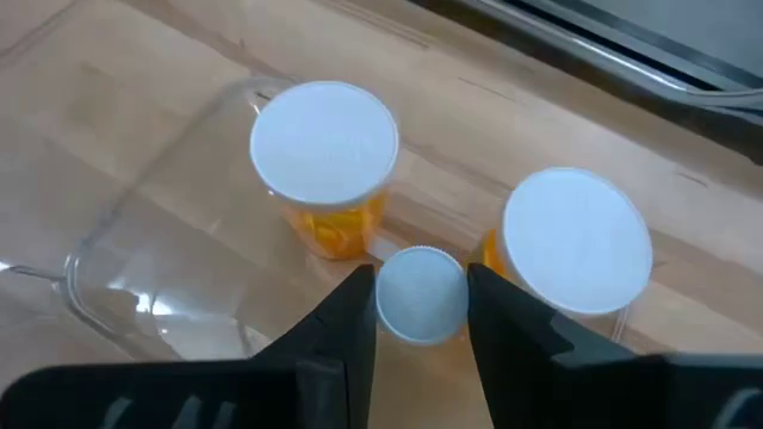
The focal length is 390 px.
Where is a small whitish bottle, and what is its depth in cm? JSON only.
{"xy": [416, 297], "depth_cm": 10.5}
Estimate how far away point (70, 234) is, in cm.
16.8
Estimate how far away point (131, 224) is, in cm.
17.0
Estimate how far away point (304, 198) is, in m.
0.102
